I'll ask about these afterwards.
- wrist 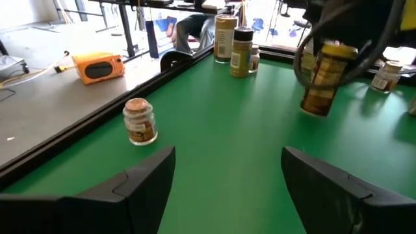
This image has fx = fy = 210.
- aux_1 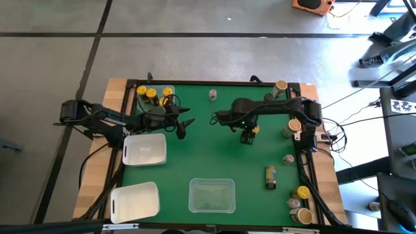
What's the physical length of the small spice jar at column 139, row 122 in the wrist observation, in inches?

2.6

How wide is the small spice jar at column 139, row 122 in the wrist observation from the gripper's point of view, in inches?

1.6

